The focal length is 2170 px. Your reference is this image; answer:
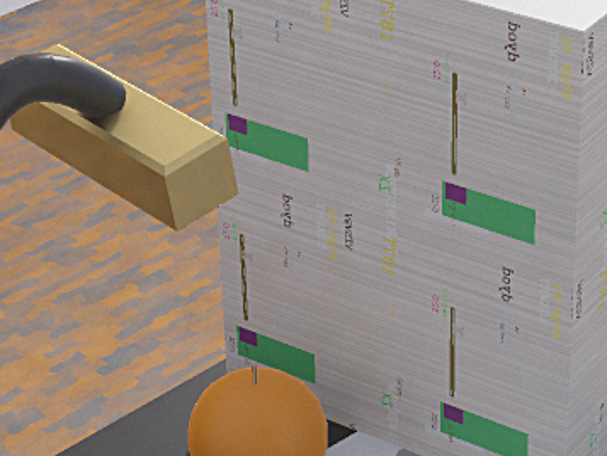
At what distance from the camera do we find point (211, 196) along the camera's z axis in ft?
2.207

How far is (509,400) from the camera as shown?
40.23 inches

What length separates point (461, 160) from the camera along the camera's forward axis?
3.193 feet

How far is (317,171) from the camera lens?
1029 millimetres

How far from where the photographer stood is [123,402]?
270.3 cm

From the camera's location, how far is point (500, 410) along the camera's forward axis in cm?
102.8

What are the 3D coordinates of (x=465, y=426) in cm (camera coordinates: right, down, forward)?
(7.8, 9.6, 104.7)

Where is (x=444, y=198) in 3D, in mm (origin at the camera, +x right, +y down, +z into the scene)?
(64, -14, 989)

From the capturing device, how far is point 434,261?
39.77 inches

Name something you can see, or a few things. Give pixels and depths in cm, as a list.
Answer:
- box (427, 186): 99.2 cm

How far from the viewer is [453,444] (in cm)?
105.7
